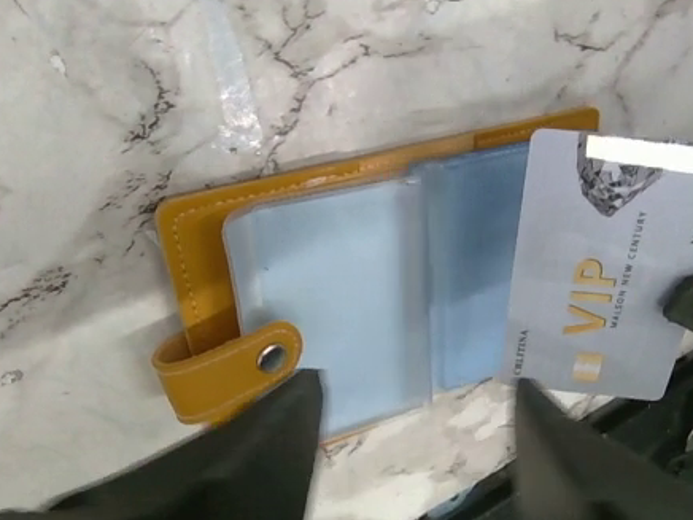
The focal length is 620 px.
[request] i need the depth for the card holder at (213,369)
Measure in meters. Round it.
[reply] 0.17 meters
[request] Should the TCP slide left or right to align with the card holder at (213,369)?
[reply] left
